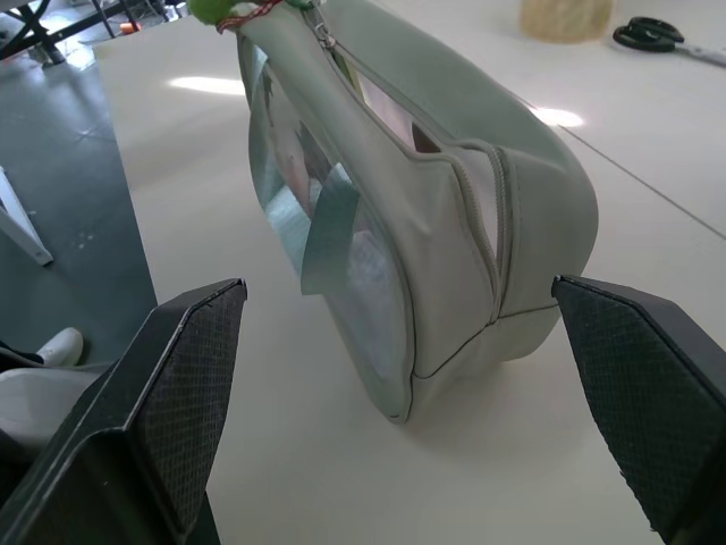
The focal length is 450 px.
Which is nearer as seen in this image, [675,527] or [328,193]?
[675,527]

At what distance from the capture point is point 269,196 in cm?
26.6

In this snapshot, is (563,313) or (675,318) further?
(563,313)

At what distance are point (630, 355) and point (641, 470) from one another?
0.018m

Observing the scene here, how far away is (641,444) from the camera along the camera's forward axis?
7.1 centimetres

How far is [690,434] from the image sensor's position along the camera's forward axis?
0.061 m

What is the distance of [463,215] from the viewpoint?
16.7cm

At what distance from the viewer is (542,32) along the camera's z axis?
52.5 cm

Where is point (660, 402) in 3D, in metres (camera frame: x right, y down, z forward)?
(0.046, 0.020, 0.066)

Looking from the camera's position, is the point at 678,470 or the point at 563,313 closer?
the point at 678,470

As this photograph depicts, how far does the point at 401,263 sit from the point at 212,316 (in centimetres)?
9.2

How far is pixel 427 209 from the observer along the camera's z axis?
0.166m

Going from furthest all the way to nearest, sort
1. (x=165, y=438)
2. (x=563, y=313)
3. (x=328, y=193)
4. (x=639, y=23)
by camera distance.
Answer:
(x=639, y=23)
(x=328, y=193)
(x=563, y=313)
(x=165, y=438)

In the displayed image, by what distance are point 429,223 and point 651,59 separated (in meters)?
0.480

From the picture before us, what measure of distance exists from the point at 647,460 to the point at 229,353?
0.248 feet

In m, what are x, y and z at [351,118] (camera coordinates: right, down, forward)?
(-0.002, -0.060, 0.175)

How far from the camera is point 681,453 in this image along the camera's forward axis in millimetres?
62

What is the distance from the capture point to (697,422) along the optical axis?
60 mm

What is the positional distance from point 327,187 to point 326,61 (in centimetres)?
6.2

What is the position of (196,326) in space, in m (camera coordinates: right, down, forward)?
(-0.027, 0.009, 0.074)

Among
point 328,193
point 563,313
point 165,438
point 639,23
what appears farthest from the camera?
point 639,23

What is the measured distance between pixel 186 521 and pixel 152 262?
0.353m

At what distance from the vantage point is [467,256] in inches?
6.79
